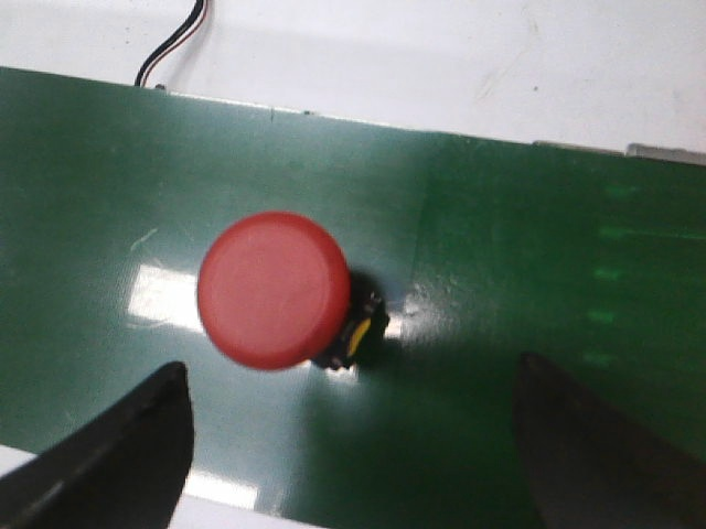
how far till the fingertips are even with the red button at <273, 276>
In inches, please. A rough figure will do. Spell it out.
One inch
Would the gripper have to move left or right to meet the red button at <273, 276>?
Left
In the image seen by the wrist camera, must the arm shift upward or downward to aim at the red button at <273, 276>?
Up
